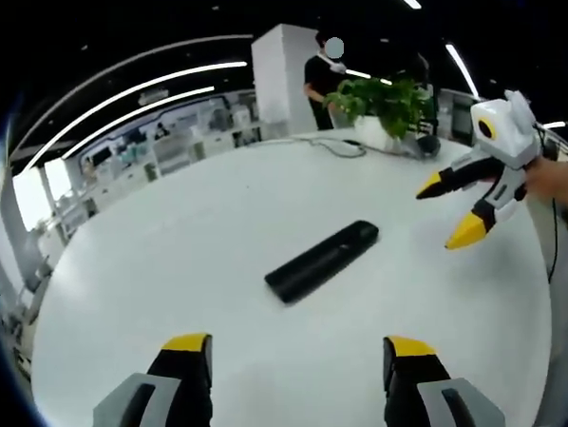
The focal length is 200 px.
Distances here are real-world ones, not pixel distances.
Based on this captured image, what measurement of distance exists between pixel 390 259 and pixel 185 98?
5.02 metres

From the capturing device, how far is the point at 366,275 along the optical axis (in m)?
0.19

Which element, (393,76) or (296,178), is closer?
(296,178)

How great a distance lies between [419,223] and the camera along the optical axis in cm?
25.0

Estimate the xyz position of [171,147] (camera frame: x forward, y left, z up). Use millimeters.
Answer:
(2095, 1375, 829)

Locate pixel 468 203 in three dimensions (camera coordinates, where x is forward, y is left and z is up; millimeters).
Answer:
(283, -374, 36)

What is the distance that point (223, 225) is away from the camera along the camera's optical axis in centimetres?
31.2

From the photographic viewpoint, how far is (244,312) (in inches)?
6.64

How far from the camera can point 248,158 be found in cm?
70.6

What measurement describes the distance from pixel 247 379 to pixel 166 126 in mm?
4969

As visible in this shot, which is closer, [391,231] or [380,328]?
[380,328]

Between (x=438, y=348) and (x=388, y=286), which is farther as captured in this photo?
(x=388, y=286)

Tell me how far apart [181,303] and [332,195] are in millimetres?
293

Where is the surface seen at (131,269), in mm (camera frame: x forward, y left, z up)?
(245, 246, -79)

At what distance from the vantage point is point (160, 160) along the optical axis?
2.02m

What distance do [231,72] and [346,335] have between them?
16.571ft

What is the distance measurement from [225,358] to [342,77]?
1663 millimetres

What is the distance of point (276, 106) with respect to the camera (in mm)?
2813

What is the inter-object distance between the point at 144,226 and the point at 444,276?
524 mm

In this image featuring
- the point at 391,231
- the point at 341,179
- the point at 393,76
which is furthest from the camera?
the point at 393,76

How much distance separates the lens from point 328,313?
156mm

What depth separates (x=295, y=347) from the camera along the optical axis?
132 mm

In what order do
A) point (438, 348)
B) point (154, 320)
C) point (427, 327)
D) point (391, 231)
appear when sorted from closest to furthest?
point (438, 348), point (427, 327), point (154, 320), point (391, 231)
